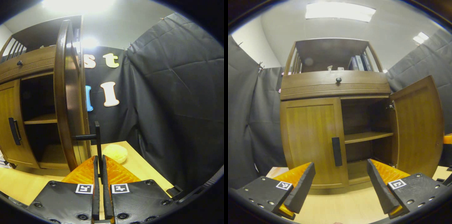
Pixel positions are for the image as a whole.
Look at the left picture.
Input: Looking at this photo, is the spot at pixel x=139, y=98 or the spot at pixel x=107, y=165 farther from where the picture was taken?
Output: The spot at pixel x=139, y=98 is the more distant one.
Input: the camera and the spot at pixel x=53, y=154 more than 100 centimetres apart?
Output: No
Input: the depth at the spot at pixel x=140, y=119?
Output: Depth: 109.1 centimetres.
